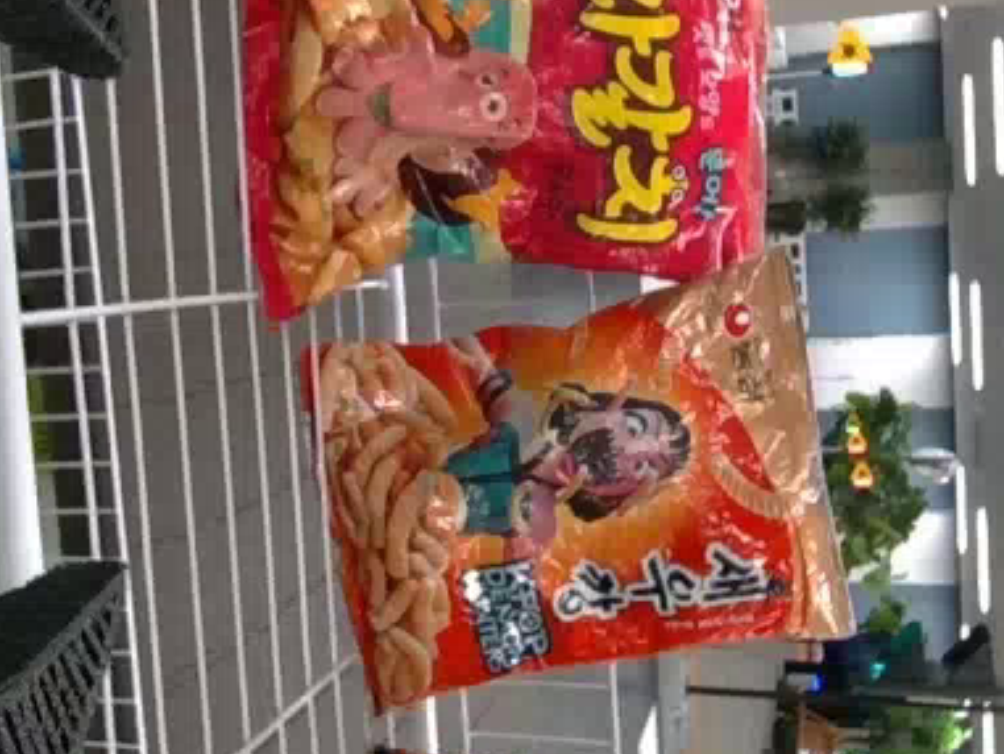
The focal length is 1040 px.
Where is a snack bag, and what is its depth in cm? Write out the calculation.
Pixel: (594, 491)
Endpoints: (332, 527), (815, 443)
Apparent span = sqrt((815 - 332)**2 + (527 - 443)**2) = 490 px
Actual span ~ 20.6 cm
Distance = focal length * actual span / apparent span = 1040 * 20.6 / 490 = 43.7 cm
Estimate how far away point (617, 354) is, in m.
0.422
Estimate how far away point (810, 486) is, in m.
0.432
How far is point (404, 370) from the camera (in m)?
0.449
